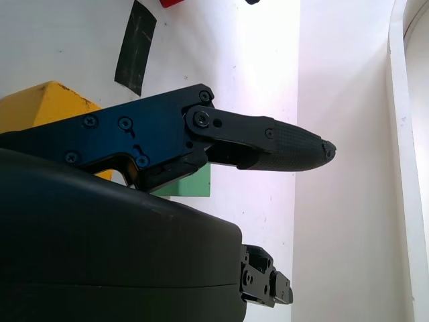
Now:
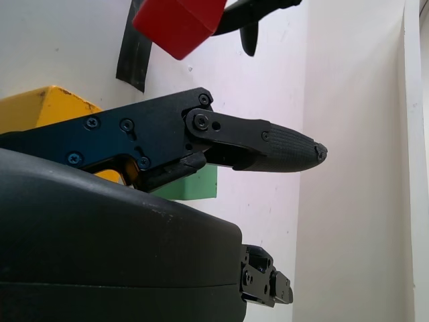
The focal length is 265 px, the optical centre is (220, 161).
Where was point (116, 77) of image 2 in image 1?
[115, 80]
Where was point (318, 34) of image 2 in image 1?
[310, 54]
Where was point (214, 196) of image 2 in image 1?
[208, 195]
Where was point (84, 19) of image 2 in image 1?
[86, 24]
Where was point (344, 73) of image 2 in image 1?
[336, 90]
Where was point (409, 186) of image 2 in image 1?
[403, 199]
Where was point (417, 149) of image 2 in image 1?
[409, 162]
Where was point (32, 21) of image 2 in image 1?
[38, 23]
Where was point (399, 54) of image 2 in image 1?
[386, 72]
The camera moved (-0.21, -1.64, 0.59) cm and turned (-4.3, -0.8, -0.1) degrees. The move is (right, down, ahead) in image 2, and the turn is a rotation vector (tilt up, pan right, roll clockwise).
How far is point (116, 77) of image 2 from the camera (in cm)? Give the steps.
Match in image 1: (115, 80)
Lens distortion: small
Without the rotation = (115, 80) rotated by (4.3, 0.8, 0.1) degrees = (117, 58)
Disparity in y = 58 - 77 = -19 px
Pixels from centre = 58 - 161 = -103 px
Depth = (focal length · move down - pixels from centre · move ahead) / disparity = (265 · (-1.64) - (-103) · 0.59) / (-19) = (-434.6 - (-60.77)) / (-19) = -373.83 / (-19) = 19.7 cm
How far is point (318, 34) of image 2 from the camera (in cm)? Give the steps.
Match in image 1: (310, 54)
Lens distortion: small
Without the rotation = (310, 54) rotated by (4.3, 0.8, 0.1) degrees = (318, 30)
Disparity in y = 30 - 34 = -4 px, too small to triangulate
Depth ≈ 91.2 cm
